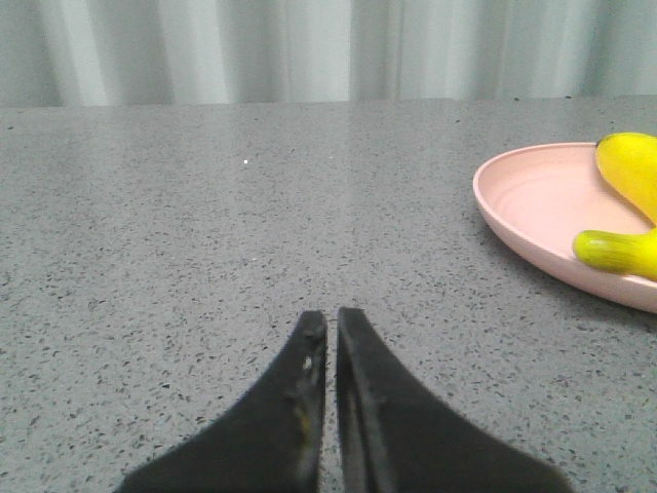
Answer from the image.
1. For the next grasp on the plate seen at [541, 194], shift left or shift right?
right
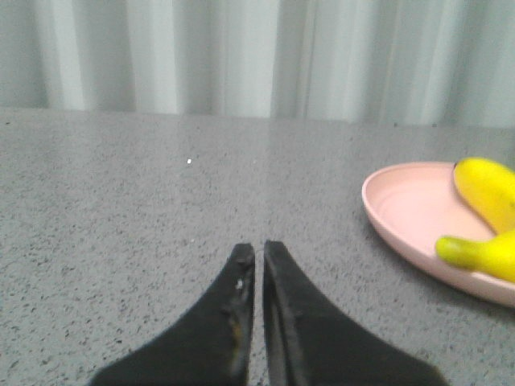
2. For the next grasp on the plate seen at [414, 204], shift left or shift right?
right
